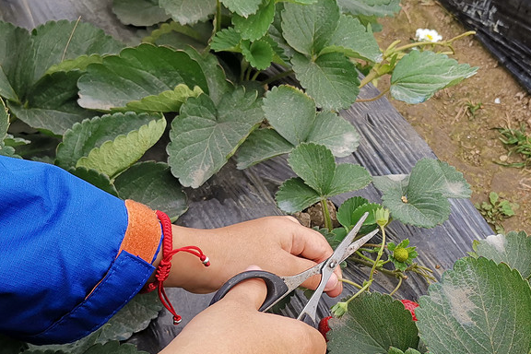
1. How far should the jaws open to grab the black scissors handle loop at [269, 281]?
2.9 cm.
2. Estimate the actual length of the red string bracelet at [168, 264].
8.5 cm.
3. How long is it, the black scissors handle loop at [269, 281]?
5.4 cm.
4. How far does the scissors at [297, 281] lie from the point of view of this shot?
73.3 cm.
